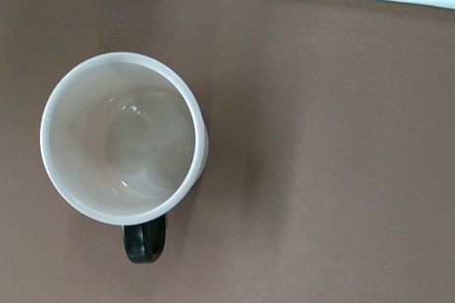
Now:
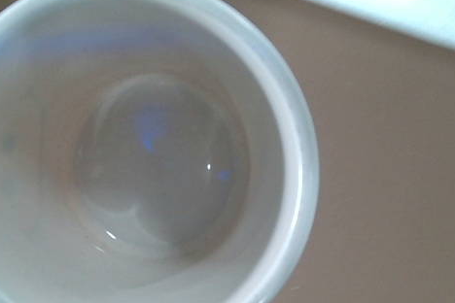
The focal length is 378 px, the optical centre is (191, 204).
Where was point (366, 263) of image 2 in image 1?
[351, 189]
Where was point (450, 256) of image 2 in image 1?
[424, 178]
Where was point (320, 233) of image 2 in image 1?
[311, 168]
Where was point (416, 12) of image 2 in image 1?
out of view
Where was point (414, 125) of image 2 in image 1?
[378, 78]
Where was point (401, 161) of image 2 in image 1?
[370, 107]
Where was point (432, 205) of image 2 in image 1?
[401, 138]
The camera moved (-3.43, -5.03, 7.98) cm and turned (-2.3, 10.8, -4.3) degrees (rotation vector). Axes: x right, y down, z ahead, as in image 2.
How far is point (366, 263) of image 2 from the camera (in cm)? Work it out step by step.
Same point in image 1: (351, 189)
Lens distortion: small
Without the rotation = (351, 189) rotated by (2.3, -10.8, 4.3) degrees = (274, 184)
Parallax in x = 274 - 366 = -92 px
Pixels from centre = 274 - 191 = 83 px
Depth = (focal length * move right - pixels from centre * move ahead) / parallax = (378 * (-3.43) - 83 * 7.98) / (-92) = (-1296.54 - 662.34) / (-92) = -1958.88 / (-92) = 21.3 cm
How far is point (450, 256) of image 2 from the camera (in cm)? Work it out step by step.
Same point in image 1: (424, 178)
Lens distortion: small
Without the rotation = (424, 178) rotated by (2.3, -10.8, 4.3) degrees = (337, 179)
Parallax in x = 337 - 450 = -113 px
Pixels from centre = 337 - 191 = 146 px
Depth = (focal length * move right - pixels from centre * move ahead) / parallax = (378 * (-3.43) - 146 * 7.98) / (-113) = (-1296.54 - 1165.08) / (-113) = -2461.62 / (-113) = 21.8 cm
